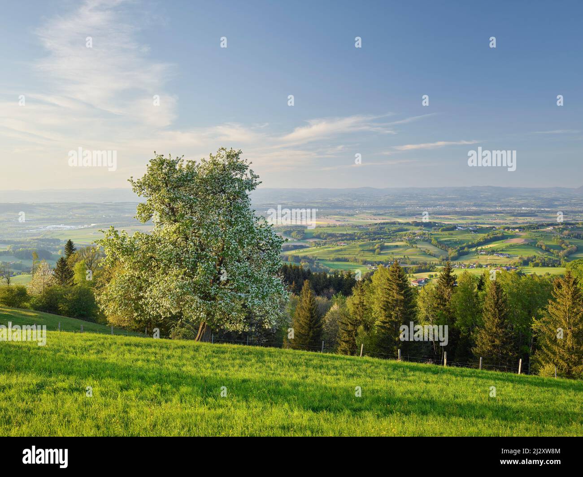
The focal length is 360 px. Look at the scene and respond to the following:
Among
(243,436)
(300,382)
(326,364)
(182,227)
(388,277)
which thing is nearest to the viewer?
(243,436)

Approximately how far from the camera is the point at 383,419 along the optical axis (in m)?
10.7

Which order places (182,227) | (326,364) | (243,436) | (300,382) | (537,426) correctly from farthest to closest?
(182,227) > (326,364) > (300,382) > (537,426) > (243,436)

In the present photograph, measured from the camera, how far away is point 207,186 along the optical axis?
2828cm

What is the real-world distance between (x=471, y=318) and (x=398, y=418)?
5361cm

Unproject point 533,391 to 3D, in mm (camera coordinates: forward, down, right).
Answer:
(18078, 7706, 12192)

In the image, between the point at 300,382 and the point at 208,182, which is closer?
the point at 300,382

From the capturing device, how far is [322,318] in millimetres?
74188

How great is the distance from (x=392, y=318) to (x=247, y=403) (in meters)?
46.8

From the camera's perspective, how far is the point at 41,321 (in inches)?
1746

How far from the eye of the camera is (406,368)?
22250 mm

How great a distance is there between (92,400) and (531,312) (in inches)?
2644

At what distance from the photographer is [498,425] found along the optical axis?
1098 cm

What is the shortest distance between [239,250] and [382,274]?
56351 millimetres

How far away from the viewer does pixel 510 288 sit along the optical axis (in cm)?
6231

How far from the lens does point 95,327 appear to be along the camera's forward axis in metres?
46.9

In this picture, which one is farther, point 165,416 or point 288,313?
point 288,313

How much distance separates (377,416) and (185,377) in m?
7.75

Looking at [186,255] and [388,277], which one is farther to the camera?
[388,277]

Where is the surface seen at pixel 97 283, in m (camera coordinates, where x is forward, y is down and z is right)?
(60.28, 7.54, -32.59)

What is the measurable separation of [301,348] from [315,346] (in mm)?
3076

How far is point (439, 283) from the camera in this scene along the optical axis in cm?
6112

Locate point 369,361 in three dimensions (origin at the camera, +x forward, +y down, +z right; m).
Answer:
(23.98, 8.21, 5.23)
